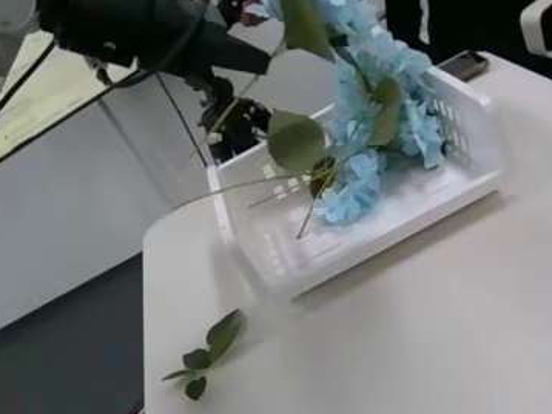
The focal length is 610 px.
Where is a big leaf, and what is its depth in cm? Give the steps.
Location: (293, 142)
Endpoints: (267, 142), (324, 142)
Size in the image = 324 - 267 = 57 px
Real size: about 8.8 cm
Distance from the camera = focal length * real size / size in the image = 610 * 8.8 / 57 = 94.2 cm
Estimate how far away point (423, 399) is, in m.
0.58
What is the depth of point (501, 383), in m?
0.56
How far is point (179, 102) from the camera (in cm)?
239.8
